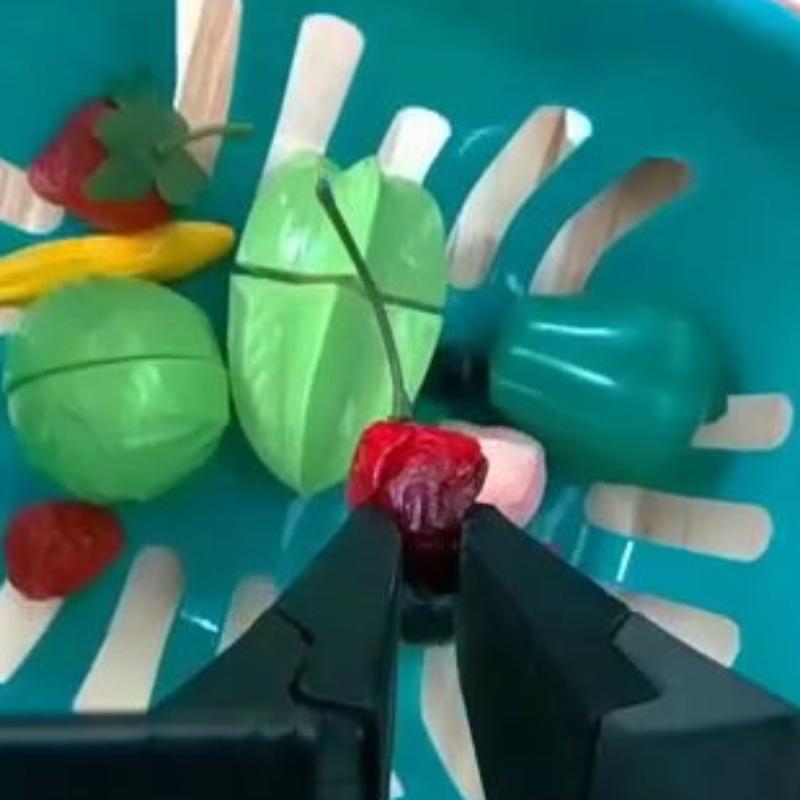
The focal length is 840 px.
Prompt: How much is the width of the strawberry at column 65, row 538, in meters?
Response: 0.026 m

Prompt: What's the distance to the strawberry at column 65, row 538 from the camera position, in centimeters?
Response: 19.3 cm

